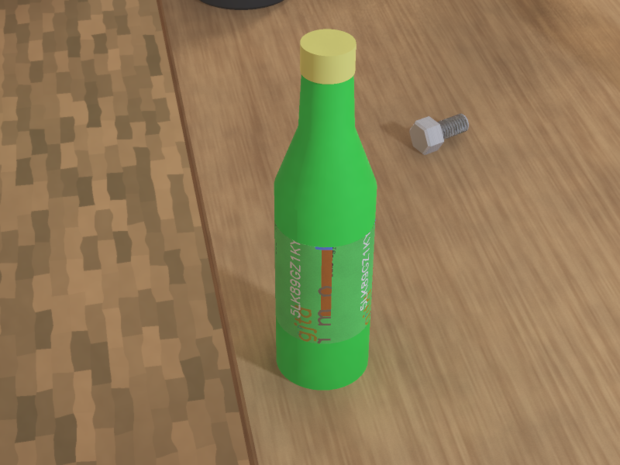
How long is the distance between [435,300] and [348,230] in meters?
0.17

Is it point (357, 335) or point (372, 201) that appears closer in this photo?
point (372, 201)

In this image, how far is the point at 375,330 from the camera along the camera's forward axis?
0.81m

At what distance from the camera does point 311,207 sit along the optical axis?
679mm

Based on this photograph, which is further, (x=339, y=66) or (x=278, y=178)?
(x=278, y=178)

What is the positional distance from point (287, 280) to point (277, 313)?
0.120 feet

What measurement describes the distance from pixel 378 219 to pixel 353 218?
0.22 meters

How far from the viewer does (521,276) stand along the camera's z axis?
33.65 inches

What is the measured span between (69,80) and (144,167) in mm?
335

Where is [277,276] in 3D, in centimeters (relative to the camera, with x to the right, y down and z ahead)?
(-2.0, 2.7, 73.3)

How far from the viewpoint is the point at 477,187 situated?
3.087ft

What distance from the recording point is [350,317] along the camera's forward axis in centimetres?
73.2

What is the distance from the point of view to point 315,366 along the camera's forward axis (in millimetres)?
751

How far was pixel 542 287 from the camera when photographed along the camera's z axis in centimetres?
84.5

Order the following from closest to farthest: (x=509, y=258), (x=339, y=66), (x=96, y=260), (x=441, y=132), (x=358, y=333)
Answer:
1. (x=339, y=66)
2. (x=358, y=333)
3. (x=509, y=258)
4. (x=441, y=132)
5. (x=96, y=260)

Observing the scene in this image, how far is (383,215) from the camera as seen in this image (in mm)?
910

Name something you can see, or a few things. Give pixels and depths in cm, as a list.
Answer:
- bottle [324,225]: 68.4 cm

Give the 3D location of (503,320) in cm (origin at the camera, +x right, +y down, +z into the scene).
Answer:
(13.1, 6.0, 81.7)
